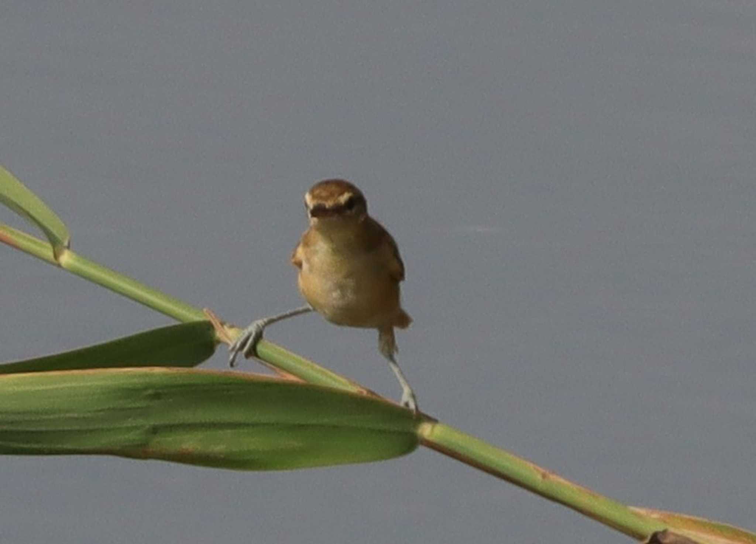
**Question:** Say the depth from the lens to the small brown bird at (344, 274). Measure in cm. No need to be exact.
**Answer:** 64 centimetres

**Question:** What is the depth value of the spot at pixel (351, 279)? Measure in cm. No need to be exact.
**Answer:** 64 centimetres

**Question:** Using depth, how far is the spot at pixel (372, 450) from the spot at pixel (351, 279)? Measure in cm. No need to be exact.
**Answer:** 15 centimetres

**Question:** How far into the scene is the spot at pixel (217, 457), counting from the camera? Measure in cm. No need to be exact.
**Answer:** 49 centimetres

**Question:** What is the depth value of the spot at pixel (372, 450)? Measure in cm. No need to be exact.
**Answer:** 50 centimetres

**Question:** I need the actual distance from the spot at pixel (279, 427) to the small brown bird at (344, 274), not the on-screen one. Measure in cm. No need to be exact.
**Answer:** 16 centimetres

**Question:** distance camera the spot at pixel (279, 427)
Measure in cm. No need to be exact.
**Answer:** 49 centimetres

